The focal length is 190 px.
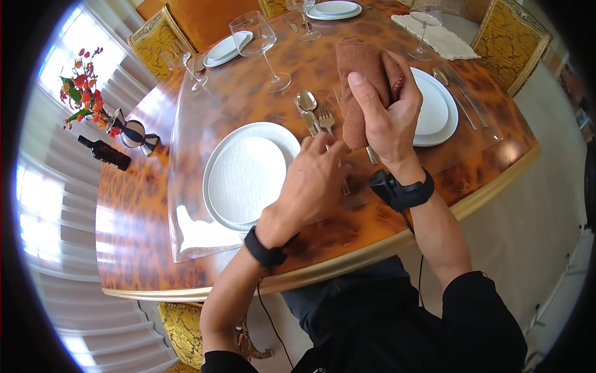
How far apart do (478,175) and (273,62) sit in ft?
2.04

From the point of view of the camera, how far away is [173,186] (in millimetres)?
430

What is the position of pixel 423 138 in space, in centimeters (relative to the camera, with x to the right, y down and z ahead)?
(21.1, -8.7, 30.0)

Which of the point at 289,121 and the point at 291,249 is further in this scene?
the point at 289,121

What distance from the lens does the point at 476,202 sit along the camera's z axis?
0.916 feet

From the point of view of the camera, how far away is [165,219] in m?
0.41

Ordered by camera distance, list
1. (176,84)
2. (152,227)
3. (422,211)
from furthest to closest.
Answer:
(176,84) → (152,227) → (422,211)

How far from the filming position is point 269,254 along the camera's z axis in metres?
0.23

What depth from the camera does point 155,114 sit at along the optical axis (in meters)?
1.87

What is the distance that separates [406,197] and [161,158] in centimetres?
66.9

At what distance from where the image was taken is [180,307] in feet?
2.07

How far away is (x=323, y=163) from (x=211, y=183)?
10.07 inches

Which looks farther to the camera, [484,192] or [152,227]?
[152,227]

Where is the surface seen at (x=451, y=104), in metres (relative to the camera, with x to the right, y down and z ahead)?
(0.315, -0.180, 0.306)

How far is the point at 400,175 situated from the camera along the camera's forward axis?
21.6 cm

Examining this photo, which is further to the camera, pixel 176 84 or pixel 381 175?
pixel 176 84

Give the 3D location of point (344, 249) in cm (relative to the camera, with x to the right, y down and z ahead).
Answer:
(6.1, 10.8, 31.0)

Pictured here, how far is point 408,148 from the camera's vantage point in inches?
7.53

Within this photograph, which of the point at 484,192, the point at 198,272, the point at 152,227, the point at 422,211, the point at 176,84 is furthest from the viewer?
the point at 176,84

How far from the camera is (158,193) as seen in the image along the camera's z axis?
440mm

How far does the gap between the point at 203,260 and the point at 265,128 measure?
0.32 metres

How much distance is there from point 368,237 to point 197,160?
437mm

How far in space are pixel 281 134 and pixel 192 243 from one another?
0.32 meters
